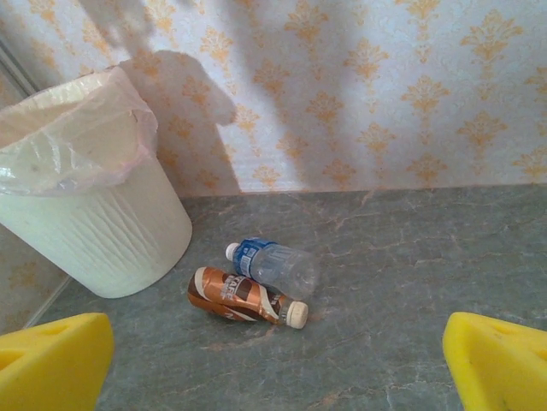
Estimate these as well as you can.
At what distance from the camera does the blue-labelled bottle @ (275, 264) appear?
(a) 76.3 centimetres
(b) 24.7 centimetres
(c) 14.1 centimetres
(d) 43.4 centimetres
(d) 43.4 centimetres
Depth of the brown-labelled bottle @ (241, 295) from the viewer?
(a) 43.0 centimetres
(b) 22.8 centimetres
(a) 43.0 centimetres
Need the farther of the spot at pixel (1, 199) and the spot at pixel (149, 217) from the camera.
(a) the spot at pixel (1, 199)
(b) the spot at pixel (149, 217)
(b) the spot at pixel (149, 217)
Let me know the depth of the spot at pixel (154, 234).
(a) 104.7 centimetres
(b) 54.7 centimetres
(b) 54.7 centimetres
how far away is the spot at pixel (394, 93) from the camera in this shot
(a) 10.5 centimetres
(b) 22.1 centimetres
(c) 98.1 centimetres
(d) 46.6 centimetres
(d) 46.6 centimetres
